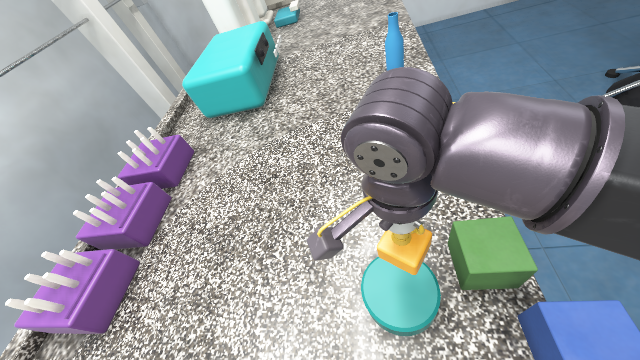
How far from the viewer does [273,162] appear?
2.595 feet

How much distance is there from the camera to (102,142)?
6.838 feet

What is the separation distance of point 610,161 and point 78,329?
831mm

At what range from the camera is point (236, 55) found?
3.093ft

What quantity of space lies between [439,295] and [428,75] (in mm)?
372

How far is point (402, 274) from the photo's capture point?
44.2 cm

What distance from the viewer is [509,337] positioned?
0.392 meters

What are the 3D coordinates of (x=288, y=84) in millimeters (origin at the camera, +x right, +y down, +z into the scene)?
(-134, -405, 1073)

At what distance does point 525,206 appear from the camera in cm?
14.2

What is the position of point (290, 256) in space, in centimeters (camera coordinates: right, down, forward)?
(-6.7, 17.4, 57.6)

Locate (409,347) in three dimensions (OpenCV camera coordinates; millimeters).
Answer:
(148, 276, 417)

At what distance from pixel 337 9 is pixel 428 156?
162.8 centimetres

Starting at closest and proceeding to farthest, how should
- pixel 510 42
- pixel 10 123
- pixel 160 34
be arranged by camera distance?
pixel 10 123 < pixel 510 42 < pixel 160 34

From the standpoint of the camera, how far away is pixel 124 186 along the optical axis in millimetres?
709

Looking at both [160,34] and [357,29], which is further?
[160,34]

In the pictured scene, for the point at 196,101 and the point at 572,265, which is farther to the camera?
the point at 572,265

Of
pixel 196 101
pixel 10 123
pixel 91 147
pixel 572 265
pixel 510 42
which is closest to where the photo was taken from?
pixel 196 101

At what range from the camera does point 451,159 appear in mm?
147

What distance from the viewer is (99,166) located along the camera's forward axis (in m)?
2.037

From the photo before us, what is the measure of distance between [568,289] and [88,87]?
10.807ft

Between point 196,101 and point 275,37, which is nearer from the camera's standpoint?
point 196,101

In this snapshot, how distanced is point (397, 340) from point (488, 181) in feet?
1.292

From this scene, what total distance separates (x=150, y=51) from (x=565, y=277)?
2681 millimetres
